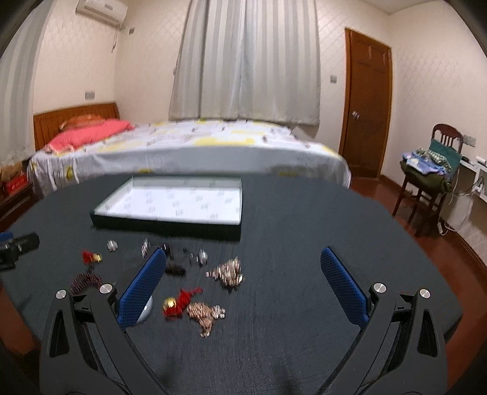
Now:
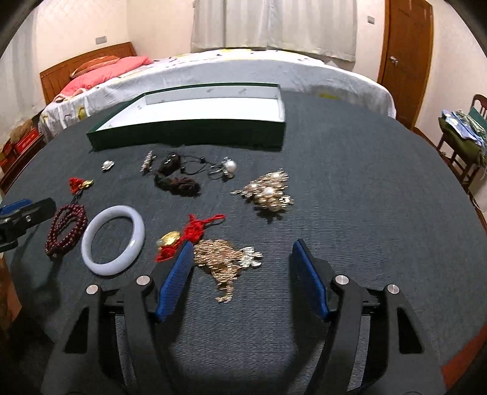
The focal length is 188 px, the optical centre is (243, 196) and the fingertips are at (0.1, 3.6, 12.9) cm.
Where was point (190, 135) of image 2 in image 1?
[174, 229]
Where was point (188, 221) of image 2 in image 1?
[180, 292]
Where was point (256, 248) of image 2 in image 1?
[222, 307]
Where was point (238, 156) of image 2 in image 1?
[209, 248]
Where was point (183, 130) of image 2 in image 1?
[169, 226]
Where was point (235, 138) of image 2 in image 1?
[206, 233]
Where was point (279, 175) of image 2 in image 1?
[235, 263]
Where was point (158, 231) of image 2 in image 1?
[161, 297]
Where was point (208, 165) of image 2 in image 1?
[189, 254]
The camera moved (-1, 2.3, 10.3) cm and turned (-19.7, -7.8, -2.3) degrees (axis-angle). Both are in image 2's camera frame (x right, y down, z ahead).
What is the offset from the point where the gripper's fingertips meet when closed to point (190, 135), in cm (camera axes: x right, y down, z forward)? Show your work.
In image 1: (174, 229)
Lens distortion: too large to triangulate
Estimated depth ~ 22.0 cm
Right of the camera ~ -6.6 cm
Down from the camera ~ -7.6 cm
From the fingertips = (right, down, depth) - fingertips = (-6.6, -7.6, 22.0) - (0.1, 3.6, 12.9) = (-6.7, -11.2, 9.1) cm
Between the fingers? no
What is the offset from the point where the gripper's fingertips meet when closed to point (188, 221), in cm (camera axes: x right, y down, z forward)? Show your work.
In image 1: (180, 292)
Lens distortion: too large to triangulate
Estimated depth ~ 14.9 cm
Right of the camera ~ -4.6 cm
Down from the camera ~ 2.1 cm
From the fingertips = (right, down, depth) - fingertips = (-4.6, 2.1, 14.9) - (0.1, 3.6, 12.9) = (-4.7, -1.5, 2.0) cm
Between the fingers? no
